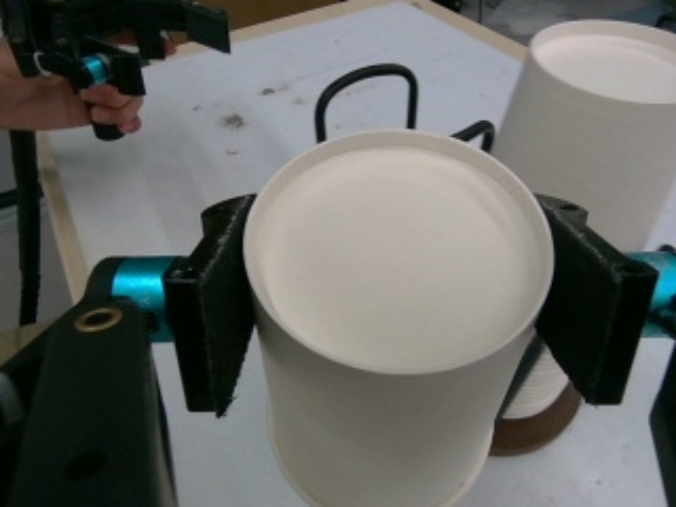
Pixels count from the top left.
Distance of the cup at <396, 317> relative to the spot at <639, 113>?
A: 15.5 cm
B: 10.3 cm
B
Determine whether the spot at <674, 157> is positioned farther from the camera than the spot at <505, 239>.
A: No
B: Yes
B
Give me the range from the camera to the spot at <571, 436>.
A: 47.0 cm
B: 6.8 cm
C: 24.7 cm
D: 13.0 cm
C
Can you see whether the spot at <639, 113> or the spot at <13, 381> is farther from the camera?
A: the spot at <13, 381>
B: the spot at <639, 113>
B
